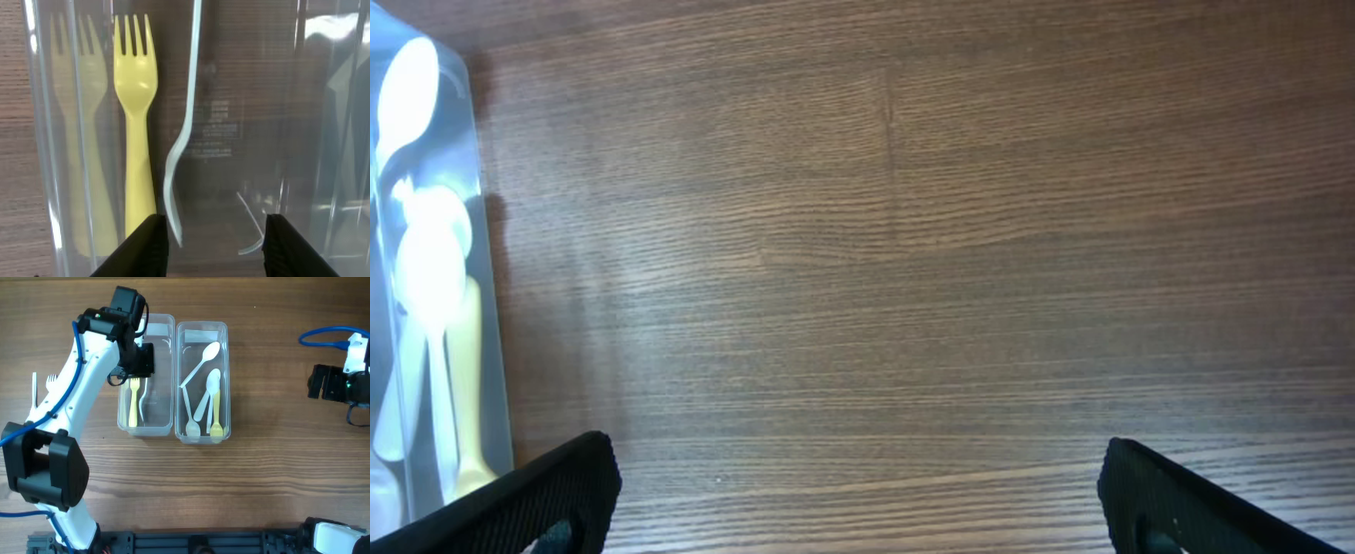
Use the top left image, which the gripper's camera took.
Query: What is the distance between the camera and the yellow fork located at (x=132, y=119), in metres?
Result: 0.20
Query: What's the distance to the pale white fork located at (x=188, y=99) from the camera position, in metres?
Result: 0.22
Query: Is the yellow fork located at (x=132, y=119) located on the left relative to the gripper in this image? Reply YES or NO.
Result: YES.
Query: If the jaws kept going straight ahead, would they pass within 0.05 m of the pale white fork located at (x=188, y=99)? Reply YES or NO.
Result: YES.
